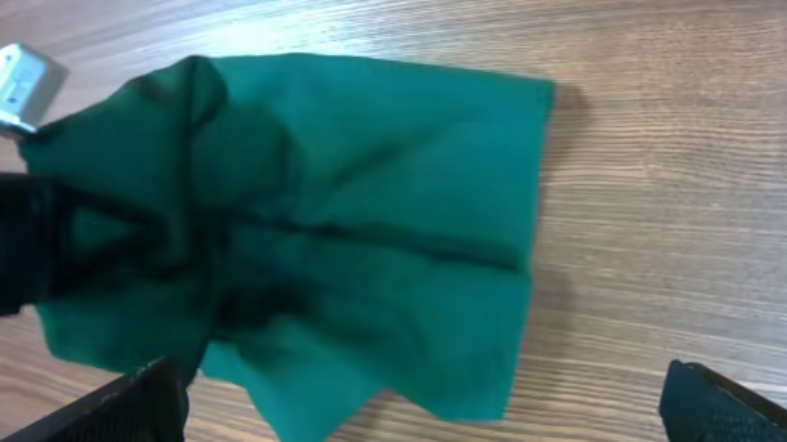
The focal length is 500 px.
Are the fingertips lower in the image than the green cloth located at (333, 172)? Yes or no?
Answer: Yes.
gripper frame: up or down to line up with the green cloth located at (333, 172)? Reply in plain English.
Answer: In the tool frame, pointing straight at the green cloth located at (333, 172) requires the gripper to move down.
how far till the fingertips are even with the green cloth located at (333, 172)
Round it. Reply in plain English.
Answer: The approach-axis offset between the TCP and the green cloth located at (333, 172) is 11 in.
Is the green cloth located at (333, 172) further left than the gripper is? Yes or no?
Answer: Yes.
